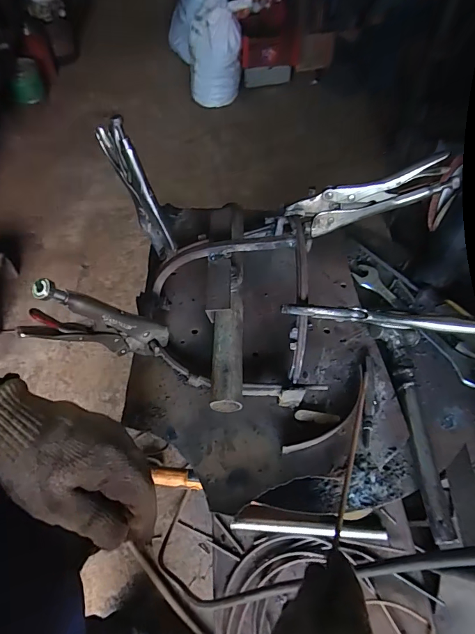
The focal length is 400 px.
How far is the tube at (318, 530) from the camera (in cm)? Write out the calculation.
Edge pixels: (231, 524), (388, 536)
Physical size ≈ 25.7 cm
Size in pixels = √((388 − 231)² + (536 − 524)²) = 157 px
Distance = focal length × physical size ÷ size in pixels = 400 × 25.7 ÷ 157 = 65.5 cm
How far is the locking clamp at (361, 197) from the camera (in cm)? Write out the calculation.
Edge pixels: (304, 218), (461, 169)
Physical size ≈ 17.8 cm
Size in pixels = √((461 − 304)² + (218 − 169)²) = 164 px
Distance = focal length × physical size ÷ size in pixels = 400 × 17.8 ÷ 164 = 43.4 cm
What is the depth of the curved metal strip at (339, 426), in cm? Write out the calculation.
Edge pixels: (366, 371), (286, 455)
Physical size ≈ 12.4 cm
Size in pixels = √((366 − 286)² + (455 − 371)²) = 116 px
Distance = focal length × physical size ÷ size in pixels = 400 × 12.4 ÷ 116 = 42.8 cm
